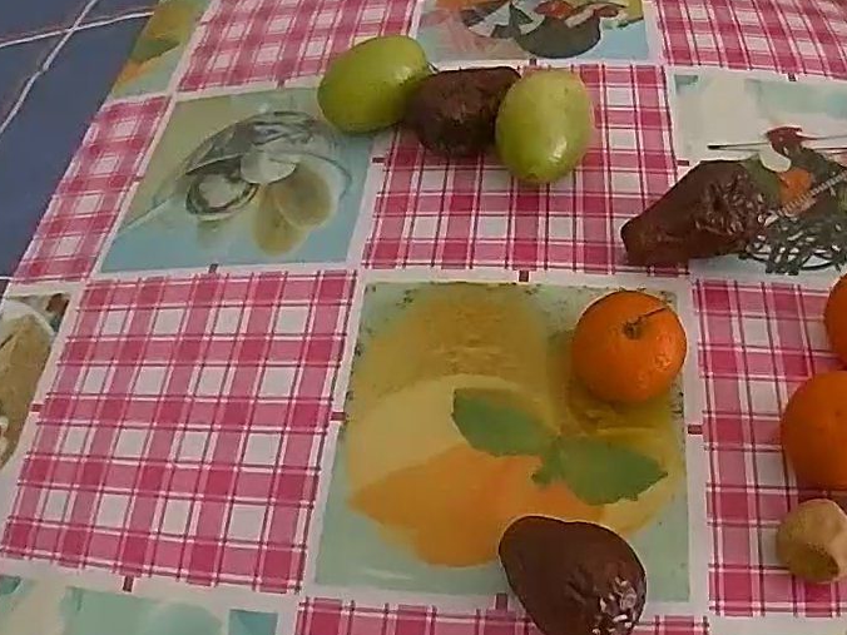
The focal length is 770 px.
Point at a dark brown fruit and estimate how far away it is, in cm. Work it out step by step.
Pixel: (575, 576)
Endpoints: (506, 575), (645, 593)
Span in the image = sqrt((645 - 506)^2 + (593 - 575)^2) = 140 px
Physical span: about 3.8 cm
Depth = focal length * physical span / span in the image = 770 * 3.8 / 140 = 20.9 cm
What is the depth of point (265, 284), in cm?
28.9
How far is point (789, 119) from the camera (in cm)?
30.0
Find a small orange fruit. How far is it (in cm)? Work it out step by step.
Pixel: (630, 345)
Endpoints: (571, 347), (685, 347)
Span in the image = 685 - 571 = 114 px
Physical span: about 3.6 cm
Depth = focal length * physical span / span in the image = 770 * 3.6 / 114 = 24.3 cm
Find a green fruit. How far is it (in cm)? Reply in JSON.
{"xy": [366, 84], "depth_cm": 29.7}
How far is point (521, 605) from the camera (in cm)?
22.2
